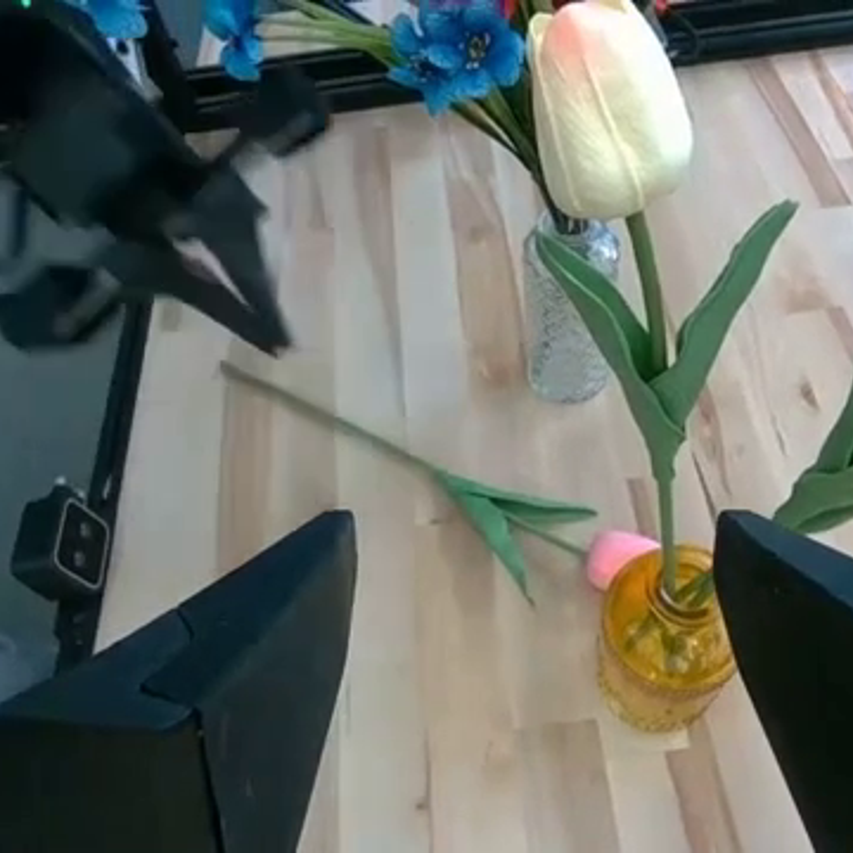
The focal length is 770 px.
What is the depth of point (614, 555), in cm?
42.6
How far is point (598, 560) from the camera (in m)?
0.432
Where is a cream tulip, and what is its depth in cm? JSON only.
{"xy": [610, 105], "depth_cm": 15.6}
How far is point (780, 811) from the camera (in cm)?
36.5
